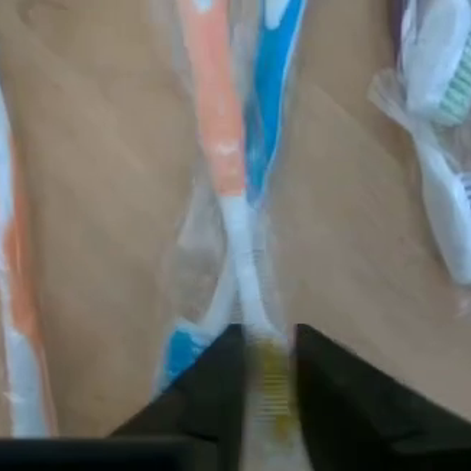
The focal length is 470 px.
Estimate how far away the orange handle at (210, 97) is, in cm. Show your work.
Real size ≈ 1.1 cm
Endpoints: (196, 99), (237, 94)
Apparent size = √((237 - 196)² + (99 - 94)²) = 41 px
Distance from the camera = focal length × real size / apparent size = 470 × 1.1 / 41 = 12.6 cm
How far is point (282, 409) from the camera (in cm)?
11.6
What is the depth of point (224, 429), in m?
0.06
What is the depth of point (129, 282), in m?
0.12
